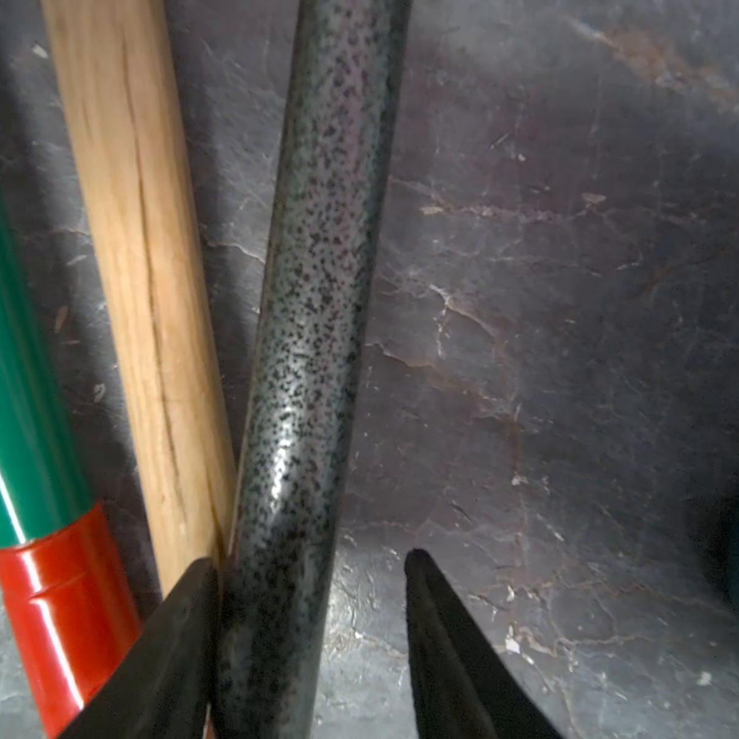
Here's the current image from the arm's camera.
How far are the tips of the gripper jaws from the speckled small hoe seen at (349, 37)?

11 cm.

